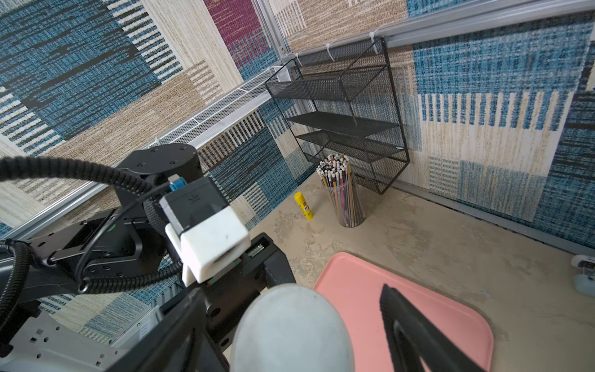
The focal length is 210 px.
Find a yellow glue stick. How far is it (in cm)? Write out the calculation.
Pixel: (298, 195)
Edges: (296, 192), (310, 219)
Apparent size = sqrt((310 - 296)^2 + (219 - 192)^2) = 30 px
True size ≈ 10.0 cm
Depth = focal length * true size / apparent size = 210 * 10.0 / 30 = 70.0 cm
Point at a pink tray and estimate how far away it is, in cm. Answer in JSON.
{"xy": [350, 282], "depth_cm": 48.2}
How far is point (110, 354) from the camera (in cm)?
38.5
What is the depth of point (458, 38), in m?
0.34
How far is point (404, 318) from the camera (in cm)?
7.8
